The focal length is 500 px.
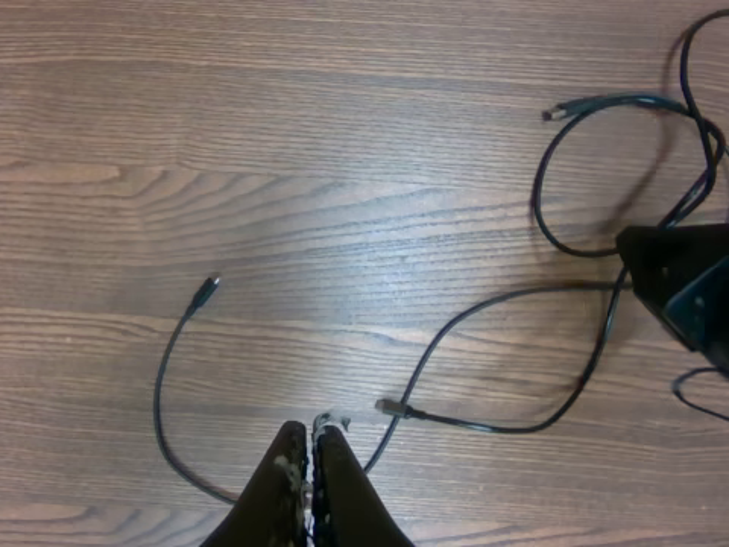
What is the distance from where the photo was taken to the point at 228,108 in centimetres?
40.5

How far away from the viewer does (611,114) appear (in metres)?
0.446

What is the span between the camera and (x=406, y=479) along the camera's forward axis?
1.389 ft

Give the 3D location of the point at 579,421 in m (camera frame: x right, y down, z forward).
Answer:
(0.184, 0.128, 0.442)

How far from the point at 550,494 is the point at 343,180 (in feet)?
1.059

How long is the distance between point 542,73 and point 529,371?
0.839ft

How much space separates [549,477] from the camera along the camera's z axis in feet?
1.440

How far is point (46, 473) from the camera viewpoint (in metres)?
0.386

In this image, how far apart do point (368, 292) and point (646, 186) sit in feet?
0.849

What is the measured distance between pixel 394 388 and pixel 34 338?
11.99 inches

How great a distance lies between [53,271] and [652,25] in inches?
21.81

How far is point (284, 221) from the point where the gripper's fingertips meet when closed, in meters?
0.331

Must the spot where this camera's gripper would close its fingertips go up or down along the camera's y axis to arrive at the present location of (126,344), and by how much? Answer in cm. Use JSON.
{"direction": "down", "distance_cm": 2.5}

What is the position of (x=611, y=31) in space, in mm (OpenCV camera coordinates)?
(212, -210, 446)

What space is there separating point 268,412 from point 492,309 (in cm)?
21.0

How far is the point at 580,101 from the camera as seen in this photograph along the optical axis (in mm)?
441

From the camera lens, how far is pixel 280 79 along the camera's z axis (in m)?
0.411

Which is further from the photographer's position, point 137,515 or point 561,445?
point 561,445

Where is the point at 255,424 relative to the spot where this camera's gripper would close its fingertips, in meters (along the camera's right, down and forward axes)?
(-0.082, 0.093, 0.313)

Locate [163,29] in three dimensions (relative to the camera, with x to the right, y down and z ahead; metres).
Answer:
(-0.169, -0.205, 0.399)

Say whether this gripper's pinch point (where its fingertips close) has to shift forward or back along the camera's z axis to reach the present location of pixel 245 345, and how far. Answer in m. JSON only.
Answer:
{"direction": "forward", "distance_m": 0.312}

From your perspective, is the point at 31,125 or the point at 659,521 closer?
the point at 31,125

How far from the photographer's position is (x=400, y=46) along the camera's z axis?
42.3 cm

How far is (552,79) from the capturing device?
44.0 centimetres

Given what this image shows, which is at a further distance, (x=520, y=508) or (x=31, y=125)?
(x=520, y=508)
